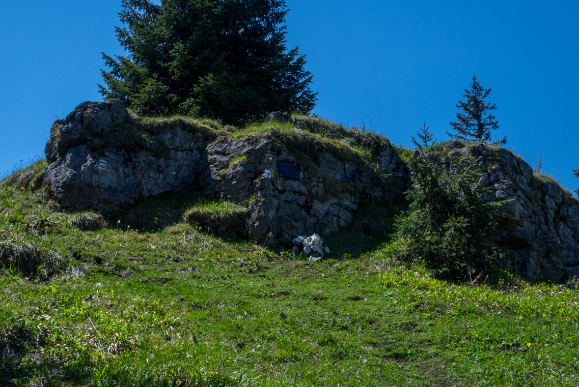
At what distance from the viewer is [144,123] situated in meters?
12.7

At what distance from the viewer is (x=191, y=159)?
1288 cm

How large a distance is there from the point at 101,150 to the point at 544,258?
14.7 metres

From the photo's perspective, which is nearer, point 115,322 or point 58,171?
point 115,322

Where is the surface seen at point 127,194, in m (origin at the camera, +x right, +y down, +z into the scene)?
(-5.08, 0.05, 11.34)

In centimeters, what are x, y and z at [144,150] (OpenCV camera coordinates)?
(-486, -143, 1214)

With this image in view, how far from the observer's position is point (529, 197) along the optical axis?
1249cm

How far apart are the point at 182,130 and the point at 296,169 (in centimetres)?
453

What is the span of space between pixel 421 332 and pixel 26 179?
41.8 ft

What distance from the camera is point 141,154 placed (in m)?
12.1

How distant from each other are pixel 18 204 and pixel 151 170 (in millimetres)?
3731

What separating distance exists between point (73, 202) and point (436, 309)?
10068 millimetres

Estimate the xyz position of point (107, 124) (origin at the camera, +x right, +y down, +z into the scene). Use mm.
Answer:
(-6094, -2322, 12133)

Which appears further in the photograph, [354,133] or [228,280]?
[354,133]

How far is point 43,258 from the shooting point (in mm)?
7145

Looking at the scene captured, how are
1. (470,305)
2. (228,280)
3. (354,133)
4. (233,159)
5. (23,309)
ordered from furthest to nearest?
(354,133)
(233,159)
(228,280)
(470,305)
(23,309)

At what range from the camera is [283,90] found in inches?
680

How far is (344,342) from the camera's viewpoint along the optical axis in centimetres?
523

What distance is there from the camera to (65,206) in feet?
34.8

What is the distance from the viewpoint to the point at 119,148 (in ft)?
38.7

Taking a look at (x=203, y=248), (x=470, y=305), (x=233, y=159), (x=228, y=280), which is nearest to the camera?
(x=470, y=305)

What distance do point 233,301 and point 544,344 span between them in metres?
4.87

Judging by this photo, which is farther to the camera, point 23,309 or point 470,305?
point 470,305
